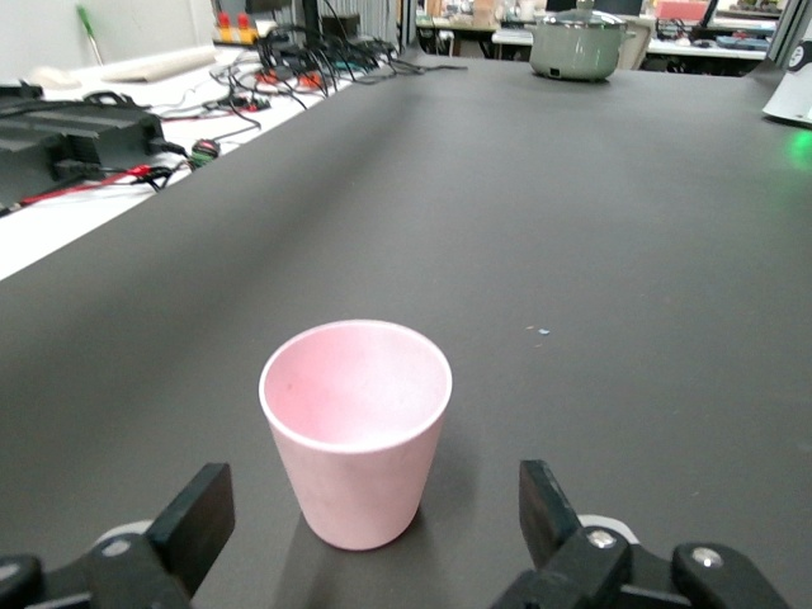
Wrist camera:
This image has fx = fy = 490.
From the fingertips, the distance to the cup at (357, 390) comes to 81 millimeters.
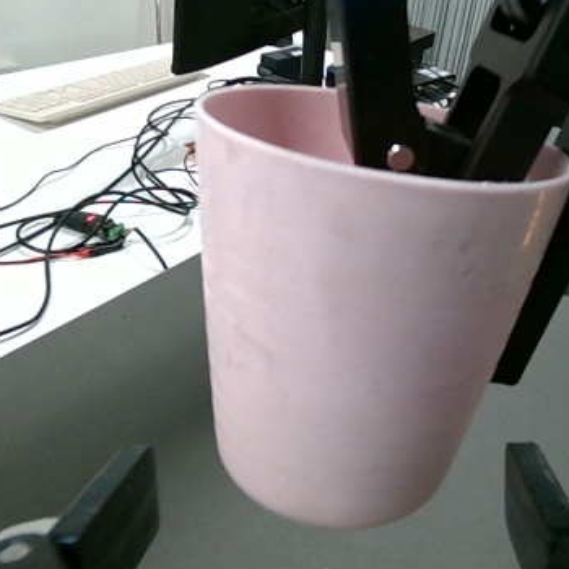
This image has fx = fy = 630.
From the fingertips, the distance to the cup at (364, 290) comes to 66 millimeters.
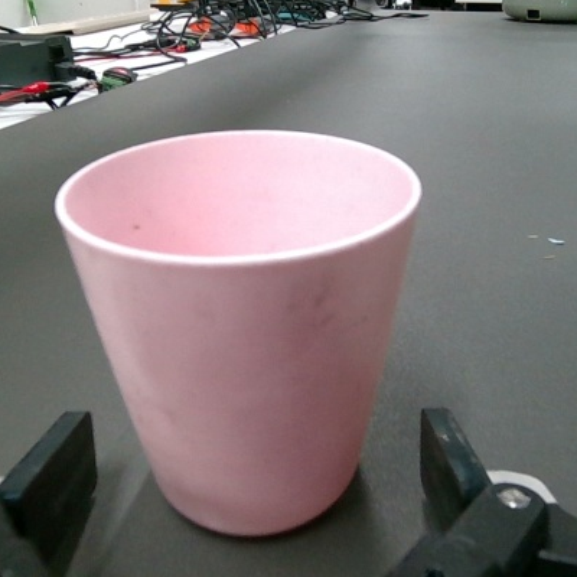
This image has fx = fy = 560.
From the fingertips, the distance to the cup at (280, 338) comes to 82 millimeters.
